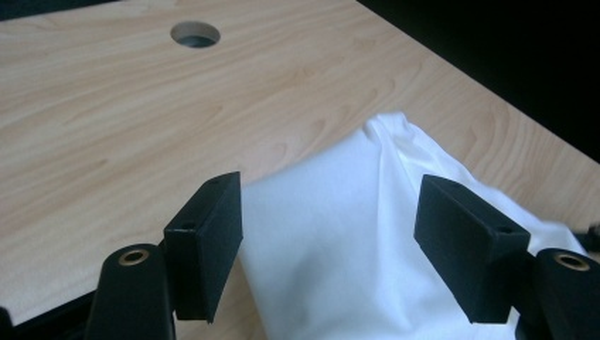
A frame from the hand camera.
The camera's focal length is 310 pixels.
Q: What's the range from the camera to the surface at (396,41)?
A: roughly 15.6 in
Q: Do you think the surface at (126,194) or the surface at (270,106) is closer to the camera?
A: the surface at (126,194)
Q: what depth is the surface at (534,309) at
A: roughly 2.4 in
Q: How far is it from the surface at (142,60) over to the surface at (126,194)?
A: roughly 5.7 in
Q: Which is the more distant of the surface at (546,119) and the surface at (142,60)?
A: the surface at (546,119)
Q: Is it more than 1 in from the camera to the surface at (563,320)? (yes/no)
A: yes
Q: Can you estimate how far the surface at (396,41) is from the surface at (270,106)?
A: roughly 8.7 in
